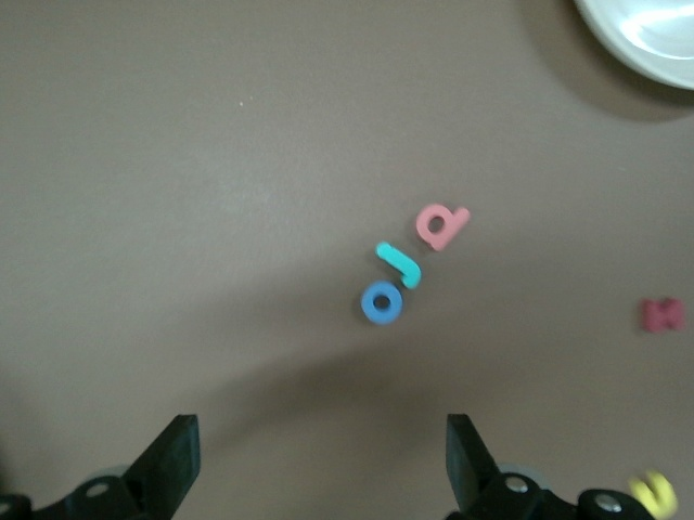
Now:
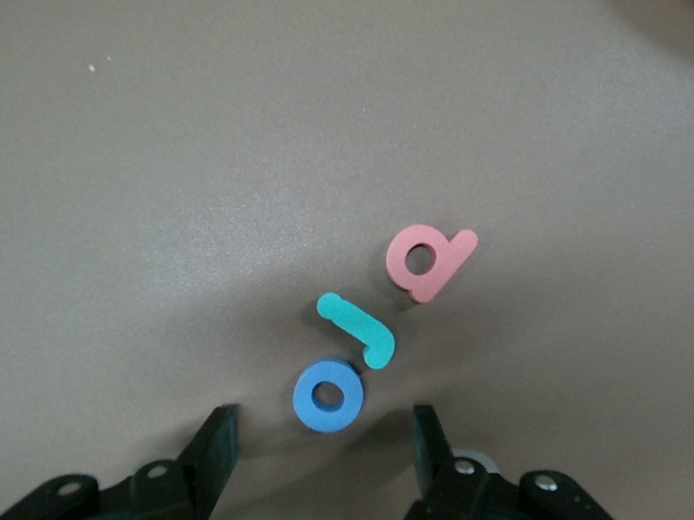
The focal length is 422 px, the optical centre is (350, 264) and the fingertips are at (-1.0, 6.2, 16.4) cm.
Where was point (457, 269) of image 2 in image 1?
[458, 231]
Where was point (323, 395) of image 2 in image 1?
[378, 303]
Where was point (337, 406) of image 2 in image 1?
[387, 309]
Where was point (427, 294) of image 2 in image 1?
[440, 245]
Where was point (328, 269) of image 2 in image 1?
[380, 228]
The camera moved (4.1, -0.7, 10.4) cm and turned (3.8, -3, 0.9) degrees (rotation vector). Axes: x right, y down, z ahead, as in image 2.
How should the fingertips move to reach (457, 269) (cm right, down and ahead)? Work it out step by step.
In image 1: (458, 231)
Lens distortion: small
With the camera's turn undone = (458, 231) rotated by (-3.8, 3, -0.9) degrees = (481, 257)
Shift in x = 481 - 457 = 24 px
Pixels from centre = 481 - 350 = 131 px
Depth = (focal length * move right - pixels from centre * move ahead) / shift = (422 * 4.1 - 131 * 10.4) / 24 = (1730.2 - 1362.4) / 24 = 367.8 / 24 = 15.3 cm
Right of the camera = (x - centre x) * depth / focal length = (457 - 350) * 15.3 / 422 = 3.9 cm
Down from the camera = (y - centre y) * depth / focal length = (269 - 264) * 15.3 / 422 = 0.2 cm
From the fingertips = (right, down, depth) - fingertips = (3.9, 0.2, 15.3) - (-1.0, 6.2, 16.4) = (4.9, -6.0, -1.1) cm
Between the fingers? no
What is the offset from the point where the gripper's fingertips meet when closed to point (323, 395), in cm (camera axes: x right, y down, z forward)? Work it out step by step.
In image 1: (378, 303)
Lens distortion: small
With the camera's turn undone = (378, 303) rotated by (-3.8, 3, -0.9) degrees = (401, 331)
Shift in x = 401 - 323 = 78 px
Pixels from centre = 401 - 350 = 51 px
Depth = (focal length * move right - pixels from centre * move ahead) / shift = (422 * 4.1 - 51 * 10.4) / 78 = (1730.2 - 530.4) / 78 = 1199.8 / 78 = 15.4 cm
Right of the camera = (x - centre x) * depth / focal length = (323 - 350) * 15.4 / 422 = -1.0 cm
Down from the camera = (y - centre y) * depth / focal length = (395 - 264) * 15.4 / 422 = 4.8 cm
From the fingertips = (right, down, depth) - fingertips = (-1.0, 4.8, 15.4) - (-1.0, 6.2, 16.4) = (0.0, -1.4, -1.0) cm
Between the fingers? maybe
